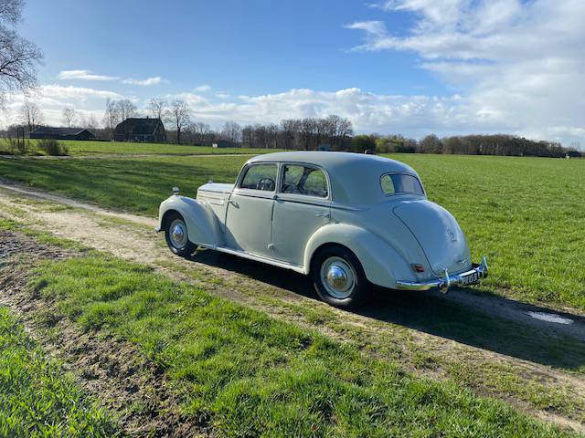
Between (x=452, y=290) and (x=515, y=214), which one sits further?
(x=515, y=214)

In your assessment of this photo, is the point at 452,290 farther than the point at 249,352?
Yes

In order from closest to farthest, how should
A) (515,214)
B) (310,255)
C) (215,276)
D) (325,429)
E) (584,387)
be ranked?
1. (325,429)
2. (584,387)
3. (310,255)
4. (215,276)
5. (515,214)

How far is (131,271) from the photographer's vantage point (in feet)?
19.8

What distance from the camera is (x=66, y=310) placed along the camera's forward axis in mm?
4641

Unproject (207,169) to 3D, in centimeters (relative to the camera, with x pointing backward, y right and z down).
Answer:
(-2781, -585, -341)

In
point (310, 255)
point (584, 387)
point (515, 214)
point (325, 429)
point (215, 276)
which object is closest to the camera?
point (325, 429)

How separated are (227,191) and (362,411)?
4.39 m

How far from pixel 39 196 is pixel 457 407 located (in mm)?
14512

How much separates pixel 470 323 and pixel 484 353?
2.60 ft

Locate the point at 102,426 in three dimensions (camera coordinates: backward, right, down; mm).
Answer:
(-2902, -1355, 1485)

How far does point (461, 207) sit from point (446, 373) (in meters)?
11.3

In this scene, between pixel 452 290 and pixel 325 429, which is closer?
pixel 325 429

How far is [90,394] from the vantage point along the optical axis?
130 inches

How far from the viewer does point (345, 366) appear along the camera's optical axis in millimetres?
3646

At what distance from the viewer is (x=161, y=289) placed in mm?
5281

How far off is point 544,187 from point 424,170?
1341 centimetres

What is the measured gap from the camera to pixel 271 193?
5906 millimetres

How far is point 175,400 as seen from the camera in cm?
317

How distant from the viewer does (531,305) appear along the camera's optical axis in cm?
565

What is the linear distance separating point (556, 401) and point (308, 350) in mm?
2097

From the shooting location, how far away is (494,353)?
163 inches

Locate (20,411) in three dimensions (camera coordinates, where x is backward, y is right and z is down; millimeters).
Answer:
(-2936, -1964, 1390)
